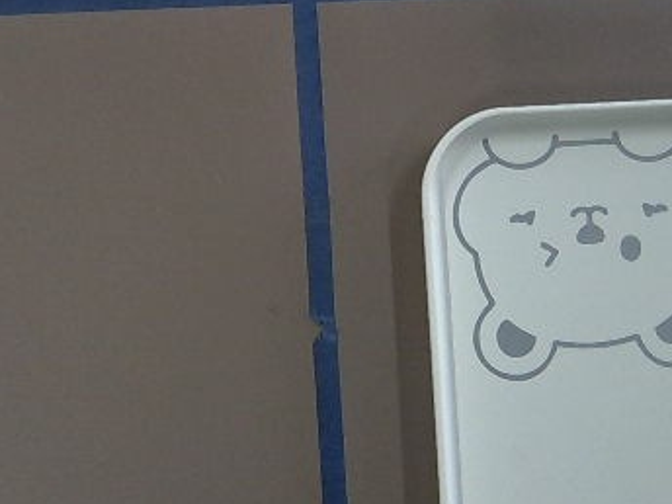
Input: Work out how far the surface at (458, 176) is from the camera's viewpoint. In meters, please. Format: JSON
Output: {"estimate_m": 0.367}
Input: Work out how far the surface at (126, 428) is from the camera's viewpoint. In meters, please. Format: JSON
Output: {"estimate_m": 0.359}
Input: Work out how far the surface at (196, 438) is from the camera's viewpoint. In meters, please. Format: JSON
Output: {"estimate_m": 0.363}
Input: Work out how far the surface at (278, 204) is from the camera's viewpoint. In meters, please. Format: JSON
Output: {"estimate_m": 0.360}
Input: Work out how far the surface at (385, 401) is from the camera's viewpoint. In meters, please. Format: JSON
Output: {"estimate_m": 0.372}
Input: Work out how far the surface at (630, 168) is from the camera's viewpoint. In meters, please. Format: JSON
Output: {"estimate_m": 0.378}
